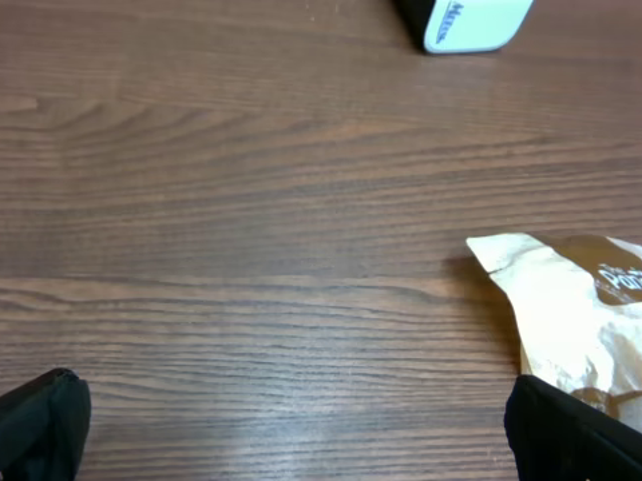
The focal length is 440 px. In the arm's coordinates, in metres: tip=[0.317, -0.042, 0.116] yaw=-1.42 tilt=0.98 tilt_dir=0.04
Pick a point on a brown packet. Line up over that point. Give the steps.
Brown packet: at (611, 348)
Where the gripper would land: (246, 443)
Error right in the image ~ 0.175 m
Error up in the image ~ 0.043 m
Image right, in the arm's axes = (cos(yaw), sin(yaw)) = (cos(-1.42), sin(-1.42)) = (0.150, -0.989)
Image up, in the arm's axes = (-sin(yaw), cos(yaw)) = (0.989, 0.150)
Move = error right * image right + error up * image up = 0.175 * (0.150, -0.989) + 0.043 * (0.989, 0.150) = (0.069, -0.167) m
Target = tip + move = (0.317, -0.042) + (0.069, -0.167) = (0.386, -0.209) m
Distance to move = sqrt(0.069**2 + (-0.167)**2) = 0.181 m
Lined up already (within 0.02 m)? 0.181 >= 0.02, so no
